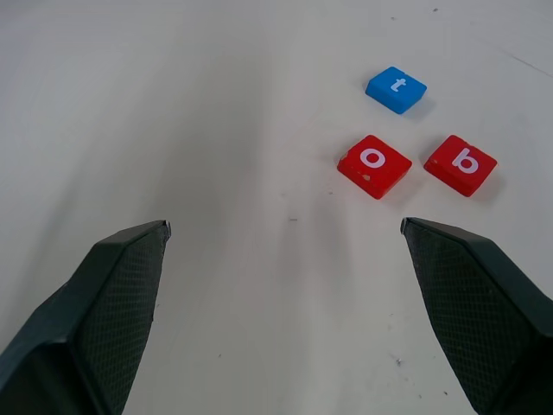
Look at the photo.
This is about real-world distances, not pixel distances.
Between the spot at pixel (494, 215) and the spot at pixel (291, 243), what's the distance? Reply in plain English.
0.113 metres or so.
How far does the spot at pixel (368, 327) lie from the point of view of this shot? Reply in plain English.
Somewhere near 0.148 metres.
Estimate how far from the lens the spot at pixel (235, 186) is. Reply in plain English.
The spot at pixel (235, 186) sits about 0.187 metres away.
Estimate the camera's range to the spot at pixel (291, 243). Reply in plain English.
Close to 0.168 metres.
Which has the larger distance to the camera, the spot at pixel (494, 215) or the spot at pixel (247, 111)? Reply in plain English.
That would be the spot at pixel (247, 111).
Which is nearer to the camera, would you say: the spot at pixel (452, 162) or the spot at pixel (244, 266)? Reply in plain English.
The spot at pixel (244, 266) is closest.
